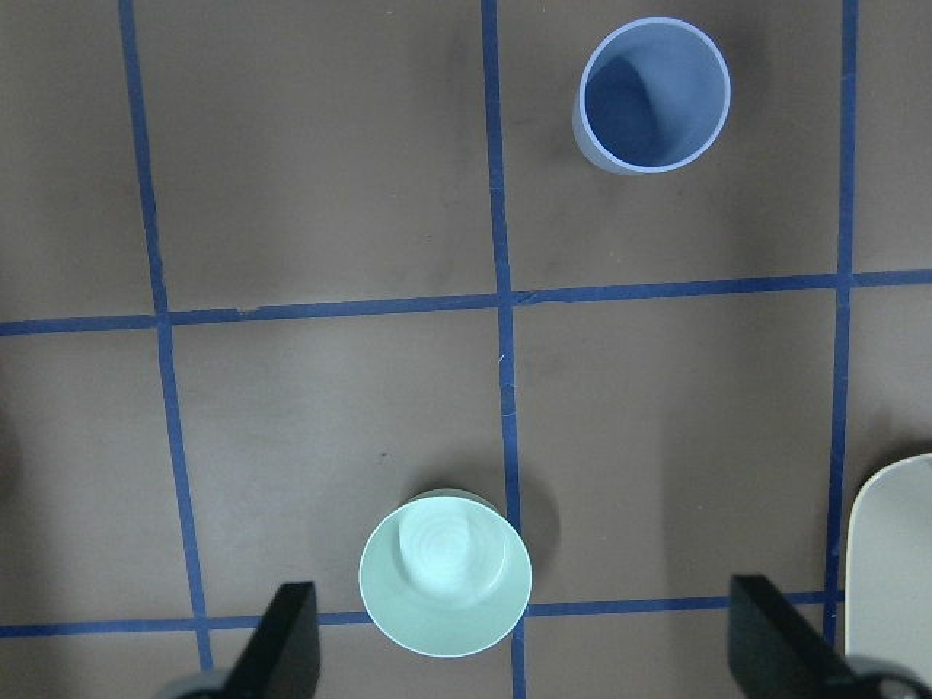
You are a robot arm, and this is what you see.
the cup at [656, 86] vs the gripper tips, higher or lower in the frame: Higher
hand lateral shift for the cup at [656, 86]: Right by 10.2 centimeters
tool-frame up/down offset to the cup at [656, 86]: Up by 19.5 centimeters
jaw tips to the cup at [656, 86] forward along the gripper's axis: 28.5 centimeters
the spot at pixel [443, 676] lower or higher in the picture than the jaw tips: Lower
